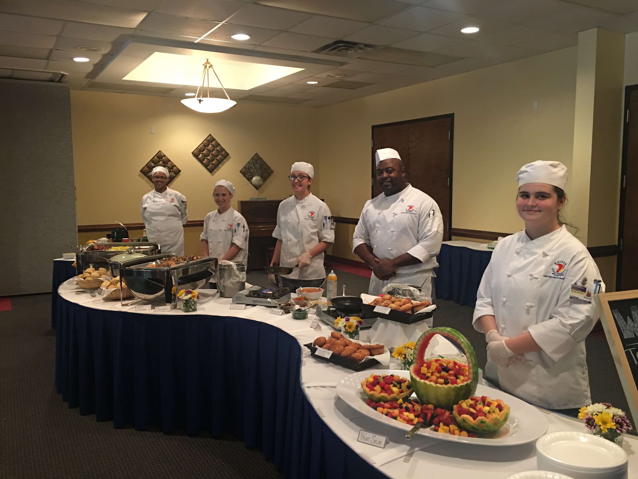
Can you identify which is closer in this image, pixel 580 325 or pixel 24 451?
pixel 580 325

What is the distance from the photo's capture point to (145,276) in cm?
287

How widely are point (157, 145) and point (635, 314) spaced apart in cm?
743

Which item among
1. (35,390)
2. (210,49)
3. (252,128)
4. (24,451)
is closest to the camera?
(24,451)

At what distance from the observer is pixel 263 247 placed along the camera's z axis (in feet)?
27.2

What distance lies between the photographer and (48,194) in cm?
651

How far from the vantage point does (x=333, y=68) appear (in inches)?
228

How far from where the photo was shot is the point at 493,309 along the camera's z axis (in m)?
1.90

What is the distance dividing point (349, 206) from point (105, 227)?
3.85 metres

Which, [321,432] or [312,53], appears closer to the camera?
[321,432]

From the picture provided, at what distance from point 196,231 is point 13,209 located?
2619 mm

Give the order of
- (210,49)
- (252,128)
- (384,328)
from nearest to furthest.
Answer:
(384,328)
(210,49)
(252,128)

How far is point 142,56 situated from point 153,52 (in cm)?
27

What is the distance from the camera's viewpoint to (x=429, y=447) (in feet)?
4.34

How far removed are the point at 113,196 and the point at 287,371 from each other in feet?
20.0

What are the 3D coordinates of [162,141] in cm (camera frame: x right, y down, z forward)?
(-239, -150, 777)

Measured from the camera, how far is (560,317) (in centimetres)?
165

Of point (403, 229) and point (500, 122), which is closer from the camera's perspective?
point (403, 229)

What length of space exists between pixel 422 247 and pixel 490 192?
3.50 m

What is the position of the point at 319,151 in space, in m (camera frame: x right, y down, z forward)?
(0.00, -1.62, 9.34)

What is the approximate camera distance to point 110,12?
3.81 metres

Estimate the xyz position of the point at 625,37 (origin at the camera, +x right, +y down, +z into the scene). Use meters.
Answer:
(2.87, -1.89, 4.75)

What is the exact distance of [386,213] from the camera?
305cm
